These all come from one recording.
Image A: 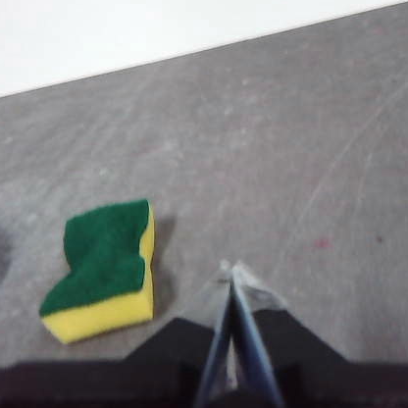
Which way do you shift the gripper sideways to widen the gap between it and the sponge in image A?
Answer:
right
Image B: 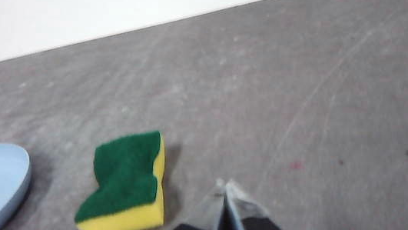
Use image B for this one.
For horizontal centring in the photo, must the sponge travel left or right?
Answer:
right
